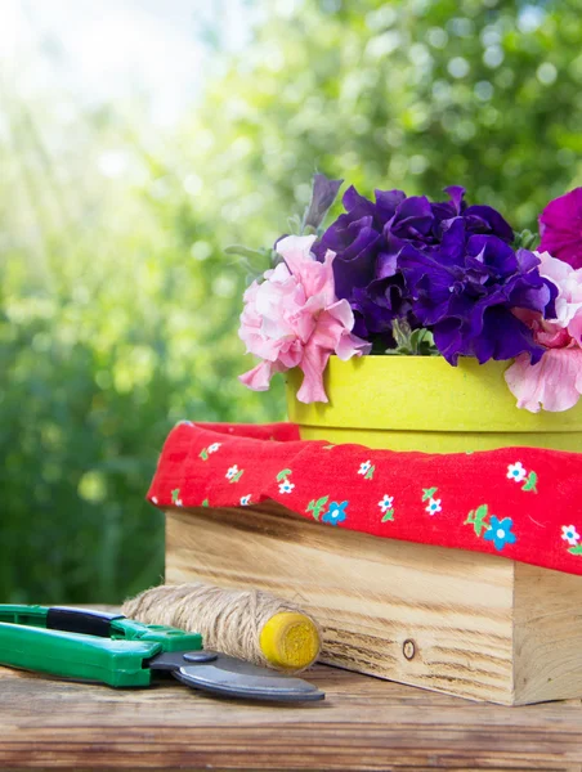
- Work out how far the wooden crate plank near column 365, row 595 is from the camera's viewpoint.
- The wooden crate plank near column 365, row 595 sits about 78.3 cm away.
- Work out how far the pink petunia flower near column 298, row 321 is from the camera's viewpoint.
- The pink petunia flower near column 298, row 321 sits about 81.9 cm away.
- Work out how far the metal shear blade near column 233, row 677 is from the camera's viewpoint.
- The metal shear blade near column 233, row 677 sits about 69.9 cm away.
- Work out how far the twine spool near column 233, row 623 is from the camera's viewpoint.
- The twine spool near column 233, row 623 sits about 74.7 cm away.
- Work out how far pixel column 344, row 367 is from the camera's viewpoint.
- Pixel column 344, row 367 sits about 82.5 cm away.
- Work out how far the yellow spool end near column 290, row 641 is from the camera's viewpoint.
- The yellow spool end near column 290, row 641 sits about 73.2 cm away.
